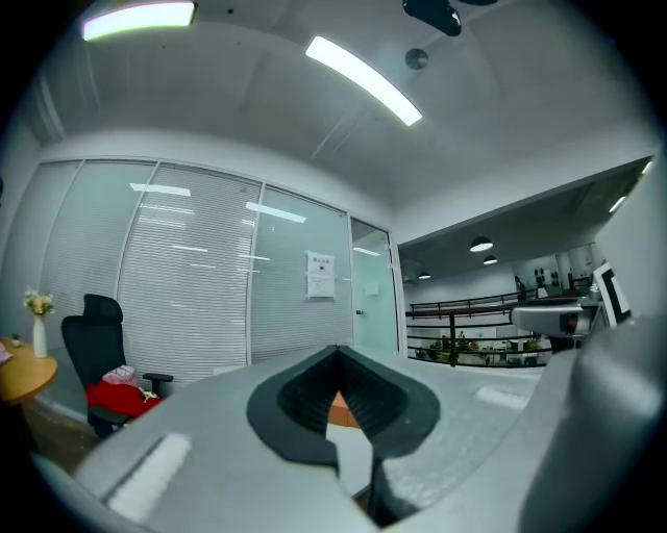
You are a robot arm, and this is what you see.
The point at (x=441, y=270) is at a depth of 523 cm.
The point at (x=331, y=143) is at a depth of 188 cm.
The point at (x=438, y=181) is at a depth of 198 cm.
The point at (x=404, y=179) is at a depth of 246 cm.
The point at (x=202, y=248) is at a depth of 101 cm.
The point at (x=403, y=166) is at a depth of 238 cm.
